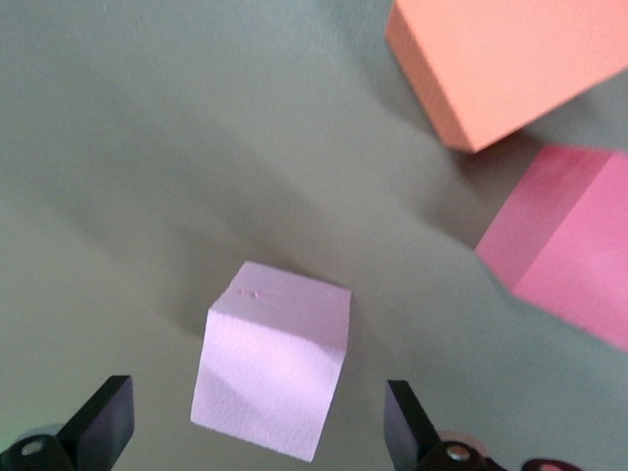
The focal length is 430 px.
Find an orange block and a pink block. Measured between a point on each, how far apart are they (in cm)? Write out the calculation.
Orange block: at (515, 46), depth ≈ 13.9 cm
Pink block: at (274, 373), depth ≈ 18.0 cm
Gap across the image ≈ 14.3 cm
Depth gap = 18.0 - 13.9 = 4.1 cm
Total distance = √(gap across the image² + depth gap²) = √(14.3² + 4.1²) = 14.9 cm
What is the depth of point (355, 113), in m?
0.210
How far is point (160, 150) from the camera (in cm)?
23.2
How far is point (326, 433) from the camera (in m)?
0.260
